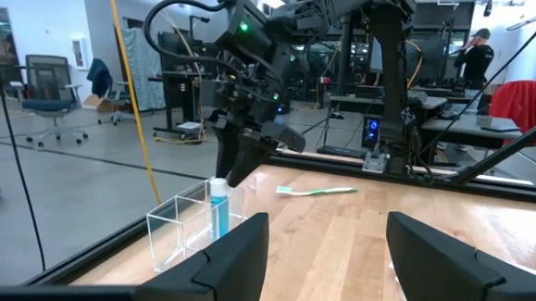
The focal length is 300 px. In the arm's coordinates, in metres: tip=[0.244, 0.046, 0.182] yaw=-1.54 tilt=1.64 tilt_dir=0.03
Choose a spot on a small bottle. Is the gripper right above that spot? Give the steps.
Small bottle: pixel (218, 190)
Spot straight below the gripper: below the picture
Error right in the picture ~ -0.111 m
Error up in the picture ~ 0.268 m
Picture right, in the arm's axes = (cos(yaw), sin(yaw)) = (cos(-1.54), sin(-1.54)) = (0.031, -1.000)
Picture up, in the arm's axes = (-sin(yaw), cos(yaw)) = (1.000, 0.031)
Move = error right * picture right + error up * picture up = -0.111 * (0.031, -1.000) + 0.268 * (1.000, 0.031) = (0.265, 0.119) m
Goal = tip + move = (0.244, 0.046) + (0.265, 0.119) = (0.509, 0.165) m
Length of the move = sqrt(0.265**2 + 0.119**2) = 0.290 m
Lined up (within 0.02 m)? 0.290 >= 0.02, so no
